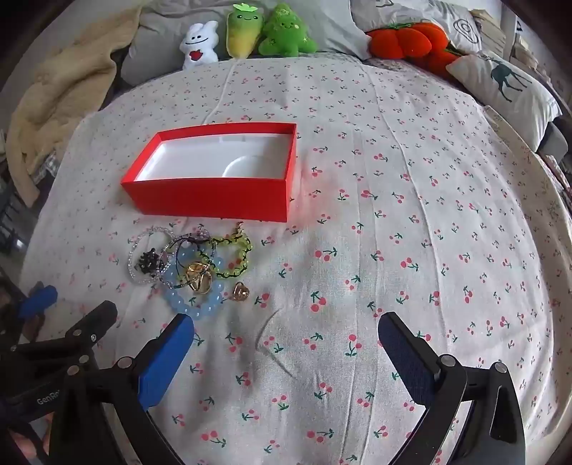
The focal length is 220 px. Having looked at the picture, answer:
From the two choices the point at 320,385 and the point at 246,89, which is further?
the point at 246,89

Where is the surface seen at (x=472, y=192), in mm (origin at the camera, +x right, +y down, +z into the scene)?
(262, -83, 222)

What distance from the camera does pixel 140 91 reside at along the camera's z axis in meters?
0.346

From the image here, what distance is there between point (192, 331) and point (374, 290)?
5.55 inches

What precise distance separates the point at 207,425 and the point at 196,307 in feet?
0.328

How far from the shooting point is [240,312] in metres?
0.170

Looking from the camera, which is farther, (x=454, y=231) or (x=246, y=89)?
(x=246, y=89)

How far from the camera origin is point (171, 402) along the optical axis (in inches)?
4.96

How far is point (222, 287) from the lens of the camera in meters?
0.182

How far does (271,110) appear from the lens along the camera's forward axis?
0.289 metres

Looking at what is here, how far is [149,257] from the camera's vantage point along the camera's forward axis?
186 millimetres

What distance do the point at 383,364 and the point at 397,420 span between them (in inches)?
1.98

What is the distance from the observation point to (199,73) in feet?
1.137

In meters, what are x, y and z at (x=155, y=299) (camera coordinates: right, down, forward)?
(-0.122, 0.045, 0.175)

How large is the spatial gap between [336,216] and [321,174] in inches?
2.56

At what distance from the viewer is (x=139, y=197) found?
0.192m

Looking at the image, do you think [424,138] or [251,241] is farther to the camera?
[424,138]
